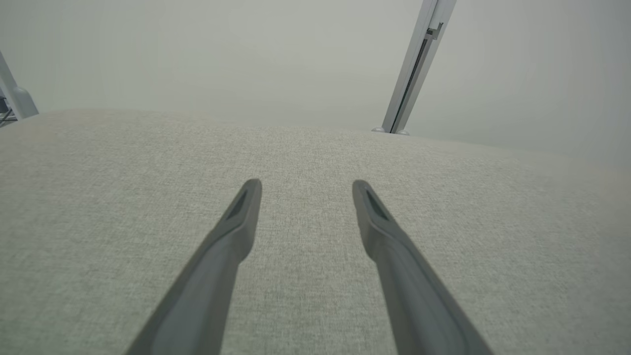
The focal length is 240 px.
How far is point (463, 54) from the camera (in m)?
0.548
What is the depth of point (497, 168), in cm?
29.3
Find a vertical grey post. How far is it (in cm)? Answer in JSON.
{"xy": [435, 14], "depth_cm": 50.4}
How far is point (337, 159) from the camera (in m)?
0.263
